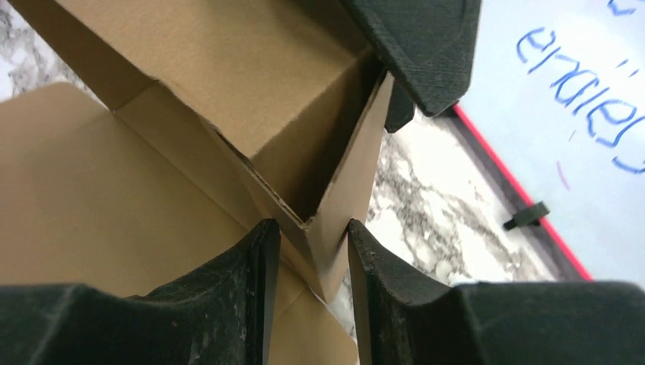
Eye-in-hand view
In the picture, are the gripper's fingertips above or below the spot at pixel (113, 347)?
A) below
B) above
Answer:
B) above
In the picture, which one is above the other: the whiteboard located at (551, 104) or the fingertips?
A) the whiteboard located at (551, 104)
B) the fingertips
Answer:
A) the whiteboard located at (551, 104)
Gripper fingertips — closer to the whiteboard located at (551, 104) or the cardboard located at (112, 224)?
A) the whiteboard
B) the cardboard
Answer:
B) the cardboard
